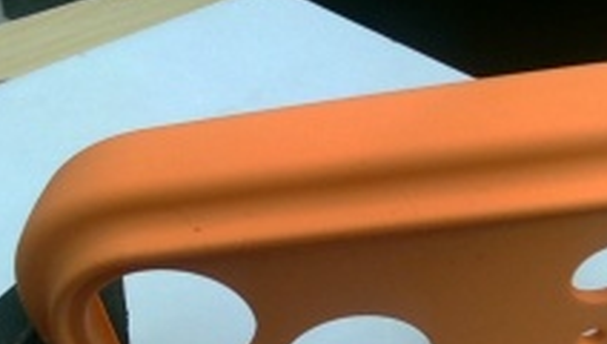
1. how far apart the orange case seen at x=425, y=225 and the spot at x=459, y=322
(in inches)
0.6 inches
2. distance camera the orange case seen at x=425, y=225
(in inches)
2.2 inches
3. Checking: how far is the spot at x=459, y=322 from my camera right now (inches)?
2.6 inches
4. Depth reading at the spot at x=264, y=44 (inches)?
17.9 inches
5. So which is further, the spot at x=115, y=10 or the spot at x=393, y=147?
the spot at x=115, y=10
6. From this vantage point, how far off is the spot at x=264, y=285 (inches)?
2.4 inches
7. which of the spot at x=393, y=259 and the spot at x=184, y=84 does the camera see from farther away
the spot at x=184, y=84
